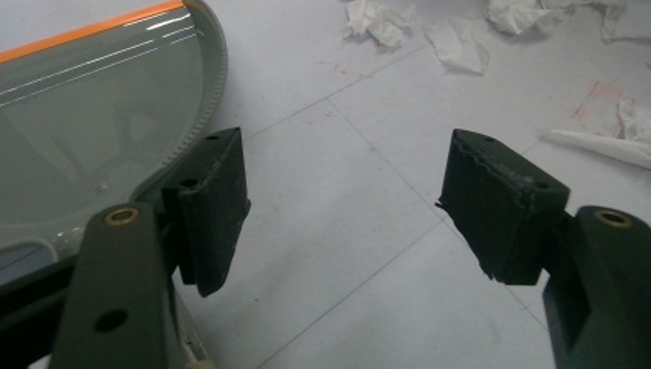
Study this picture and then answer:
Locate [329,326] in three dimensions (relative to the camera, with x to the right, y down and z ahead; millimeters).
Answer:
(2, 57, 135)

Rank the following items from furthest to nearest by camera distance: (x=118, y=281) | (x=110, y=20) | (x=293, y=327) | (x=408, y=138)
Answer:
1. (x=110, y=20)
2. (x=408, y=138)
3. (x=293, y=327)
4. (x=118, y=281)

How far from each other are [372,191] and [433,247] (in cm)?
3.8

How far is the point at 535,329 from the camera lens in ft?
0.456

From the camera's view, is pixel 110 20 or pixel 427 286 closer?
pixel 427 286

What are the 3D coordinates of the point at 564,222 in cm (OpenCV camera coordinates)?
(5.4, 0.9, 7.5)

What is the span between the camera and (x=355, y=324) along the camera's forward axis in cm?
13.6

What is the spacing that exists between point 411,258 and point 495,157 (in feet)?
0.244

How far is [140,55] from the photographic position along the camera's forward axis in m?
0.196

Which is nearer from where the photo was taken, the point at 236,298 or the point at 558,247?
the point at 558,247

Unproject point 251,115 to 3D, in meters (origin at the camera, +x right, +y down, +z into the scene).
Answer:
(-0.040, -0.037, 0.183)

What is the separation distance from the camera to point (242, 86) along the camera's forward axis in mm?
192

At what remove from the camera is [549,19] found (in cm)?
23.7

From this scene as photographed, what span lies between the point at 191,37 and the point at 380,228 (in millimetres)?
162

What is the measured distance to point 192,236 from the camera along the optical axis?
8.0 cm

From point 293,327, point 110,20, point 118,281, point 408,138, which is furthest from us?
point 110,20

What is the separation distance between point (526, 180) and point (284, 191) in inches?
4.25

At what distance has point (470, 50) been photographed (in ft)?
0.720

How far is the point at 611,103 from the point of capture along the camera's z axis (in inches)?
8.02

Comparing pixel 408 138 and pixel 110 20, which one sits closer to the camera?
pixel 408 138

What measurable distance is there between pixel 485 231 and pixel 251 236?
9.8cm

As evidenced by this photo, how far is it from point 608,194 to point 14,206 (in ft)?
0.941

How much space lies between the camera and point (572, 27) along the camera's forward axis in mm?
237
